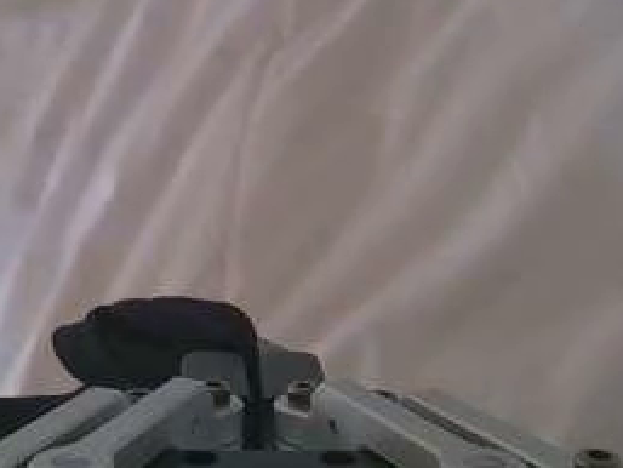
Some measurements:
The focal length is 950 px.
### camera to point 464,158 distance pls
Depth: 51.7 cm.

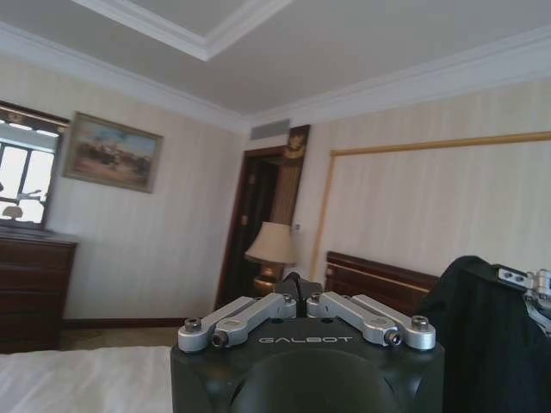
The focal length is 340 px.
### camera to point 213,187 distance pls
Depth: 384.5 cm.

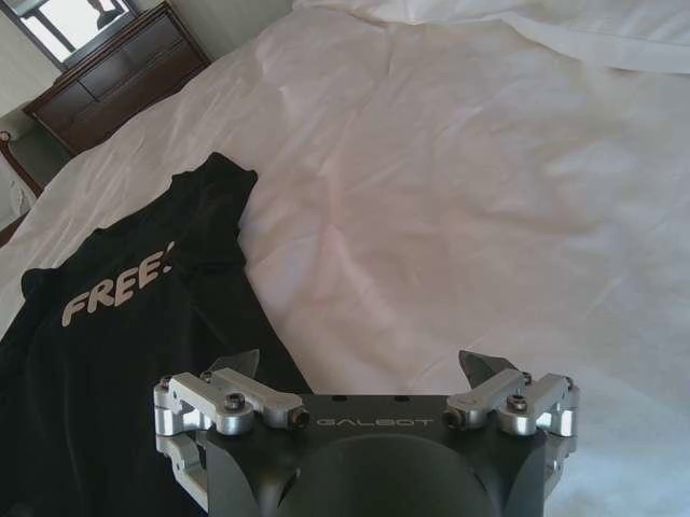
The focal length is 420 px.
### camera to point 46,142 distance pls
Depth: 286.5 cm.

